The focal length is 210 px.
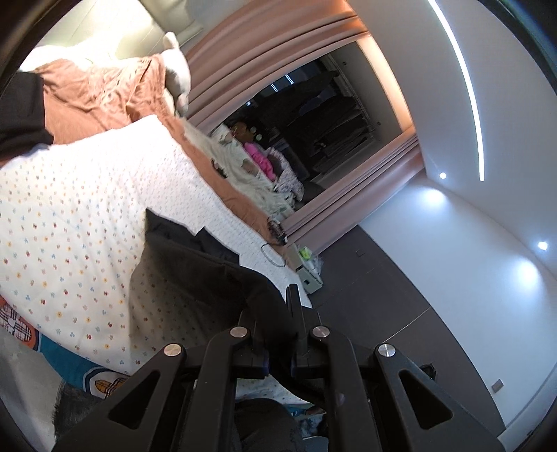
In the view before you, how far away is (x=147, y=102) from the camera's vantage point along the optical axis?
665 mm

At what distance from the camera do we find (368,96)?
6.370ft

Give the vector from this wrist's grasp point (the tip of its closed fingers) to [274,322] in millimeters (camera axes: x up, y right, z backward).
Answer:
(1, -1, 51)

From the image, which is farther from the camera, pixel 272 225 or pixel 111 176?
pixel 272 225

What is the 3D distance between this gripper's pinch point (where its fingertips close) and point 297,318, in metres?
0.04

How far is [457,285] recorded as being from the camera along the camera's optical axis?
4.272 feet

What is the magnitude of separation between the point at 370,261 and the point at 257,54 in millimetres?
2125

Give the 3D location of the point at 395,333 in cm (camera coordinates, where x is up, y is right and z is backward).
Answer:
(-79.0, 96.5, -142.4)

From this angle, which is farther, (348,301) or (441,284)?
(348,301)

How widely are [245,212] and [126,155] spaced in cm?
68.8

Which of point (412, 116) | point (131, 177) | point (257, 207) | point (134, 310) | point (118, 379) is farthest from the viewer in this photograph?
point (412, 116)

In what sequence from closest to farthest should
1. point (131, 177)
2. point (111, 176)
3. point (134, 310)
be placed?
point (134, 310) → point (111, 176) → point (131, 177)

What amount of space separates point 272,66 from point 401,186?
6.224 ft

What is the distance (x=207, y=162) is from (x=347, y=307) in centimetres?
166.0

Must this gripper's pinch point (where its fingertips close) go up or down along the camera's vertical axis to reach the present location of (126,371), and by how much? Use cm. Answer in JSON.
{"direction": "down", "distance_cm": 15.9}

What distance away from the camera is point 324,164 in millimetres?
2338

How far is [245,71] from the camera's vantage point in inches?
50.37

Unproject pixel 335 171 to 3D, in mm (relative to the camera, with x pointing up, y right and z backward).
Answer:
(847, 775, -2668)

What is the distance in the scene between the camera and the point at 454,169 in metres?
1.49

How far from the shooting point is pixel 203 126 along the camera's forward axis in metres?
1.48

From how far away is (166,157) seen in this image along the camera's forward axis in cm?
76.7

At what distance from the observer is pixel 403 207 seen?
2.12 meters

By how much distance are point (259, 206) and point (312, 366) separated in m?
1.32

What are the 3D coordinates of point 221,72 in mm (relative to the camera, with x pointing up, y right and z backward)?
(1260, -426, -1258)

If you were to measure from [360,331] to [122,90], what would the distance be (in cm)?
223.8

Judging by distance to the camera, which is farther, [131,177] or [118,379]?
[131,177]

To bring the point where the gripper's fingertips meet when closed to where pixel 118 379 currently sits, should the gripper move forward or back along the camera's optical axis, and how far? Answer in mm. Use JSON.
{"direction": "forward", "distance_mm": 55}
